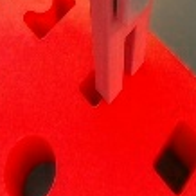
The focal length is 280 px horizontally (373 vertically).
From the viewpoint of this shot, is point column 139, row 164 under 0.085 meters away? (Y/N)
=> N.
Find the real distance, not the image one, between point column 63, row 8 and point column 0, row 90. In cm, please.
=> 8.6
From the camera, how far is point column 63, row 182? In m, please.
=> 0.193
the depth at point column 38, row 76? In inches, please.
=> 8.6
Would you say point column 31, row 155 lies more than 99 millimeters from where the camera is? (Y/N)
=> Y.
